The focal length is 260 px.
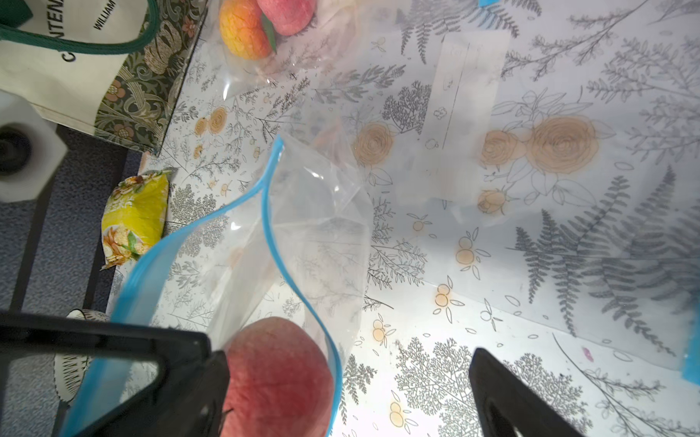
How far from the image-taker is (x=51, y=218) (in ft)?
1.380

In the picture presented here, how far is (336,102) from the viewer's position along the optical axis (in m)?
0.285

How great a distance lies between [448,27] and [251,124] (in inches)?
9.90

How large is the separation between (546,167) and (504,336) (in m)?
0.117

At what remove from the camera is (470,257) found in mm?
203

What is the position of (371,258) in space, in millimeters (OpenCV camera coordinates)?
(20, 34, 239)

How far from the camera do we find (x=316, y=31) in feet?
1.039

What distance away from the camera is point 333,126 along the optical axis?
0.923 feet

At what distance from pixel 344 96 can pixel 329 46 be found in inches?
2.77

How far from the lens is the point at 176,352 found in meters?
0.080

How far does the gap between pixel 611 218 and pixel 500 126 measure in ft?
0.301

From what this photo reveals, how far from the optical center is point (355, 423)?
22.4cm

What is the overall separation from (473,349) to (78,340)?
0.214 m

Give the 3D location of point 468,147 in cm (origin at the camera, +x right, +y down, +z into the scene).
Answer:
(9.7, -5.5, 21.5)

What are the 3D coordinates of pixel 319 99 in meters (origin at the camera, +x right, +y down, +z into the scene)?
(-0.036, -0.128, 0.297)

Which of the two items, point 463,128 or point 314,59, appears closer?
point 463,128

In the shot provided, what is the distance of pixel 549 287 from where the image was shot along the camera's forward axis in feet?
0.586

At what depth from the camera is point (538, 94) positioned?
0.198 meters

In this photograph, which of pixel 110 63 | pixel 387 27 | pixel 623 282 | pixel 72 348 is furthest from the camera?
pixel 110 63

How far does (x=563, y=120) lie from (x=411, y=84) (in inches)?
4.90

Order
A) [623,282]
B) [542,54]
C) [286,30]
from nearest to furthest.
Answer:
[623,282] < [542,54] < [286,30]

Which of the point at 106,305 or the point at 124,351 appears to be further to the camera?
the point at 106,305
